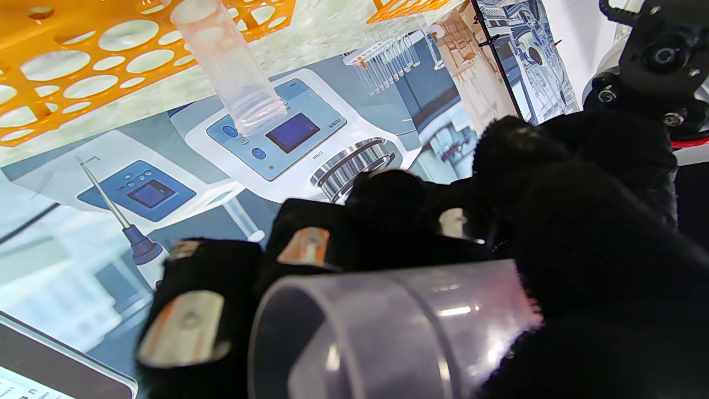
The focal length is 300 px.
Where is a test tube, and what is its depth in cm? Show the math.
Pixel: (203, 21)
Edges: (206, 74), (249, 49)
Size in pixels = √((249 − 206)² + (74 − 49)²) = 50 px
Physical size ≈ 2.7 cm
Depth = focal length × physical size / size in pixels = 300 × 2.7 / 50 = 16.2 cm
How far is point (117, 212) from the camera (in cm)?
46.4
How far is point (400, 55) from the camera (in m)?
1.128
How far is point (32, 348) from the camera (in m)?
0.377
